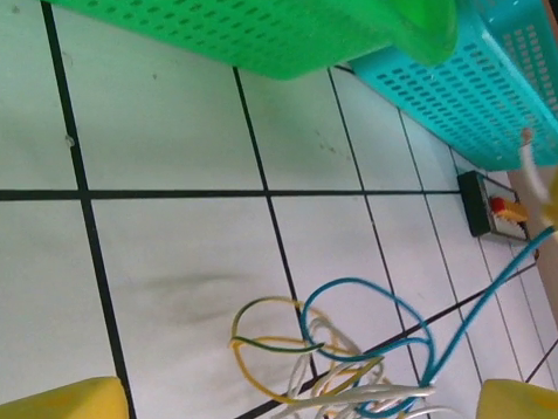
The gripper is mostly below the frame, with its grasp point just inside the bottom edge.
### sideways offset the green basket near <274, 13> vs gripper
Use centimetres.
1.0 cm to the left

### Along the approach direction, how far must the gripper still advance to reach the green basket near <274, 13> (centimetres)?
13.8 cm

### The light blue basket near <502, 84>: how far in front of the fingers, along the direction the hand points (centimetres)?
28.8 cm

### Identify whether the light blue basket near <502, 84> is left or right of the gripper in the image.
right

### how far is the light blue basket near <502, 84> off the gripper line vertically in the hand cam
Use centimetres.
1.9 cm up

